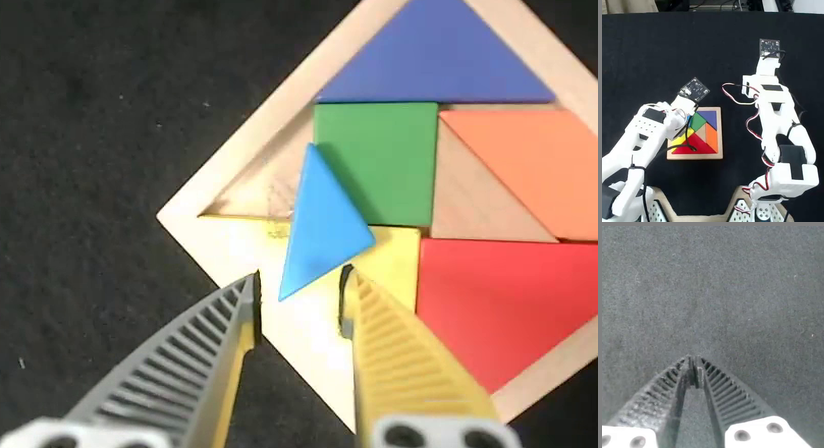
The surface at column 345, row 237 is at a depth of fourteen centimetres.
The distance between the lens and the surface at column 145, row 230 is sixteen centimetres.
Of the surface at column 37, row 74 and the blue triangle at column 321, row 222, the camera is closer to the blue triangle at column 321, row 222.
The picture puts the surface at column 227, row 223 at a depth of fifteen centimetres.
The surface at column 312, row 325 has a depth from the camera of fifteen centimetres.
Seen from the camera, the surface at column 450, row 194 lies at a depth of fourteen centimetres.
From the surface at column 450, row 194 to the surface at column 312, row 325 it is six centimetres.
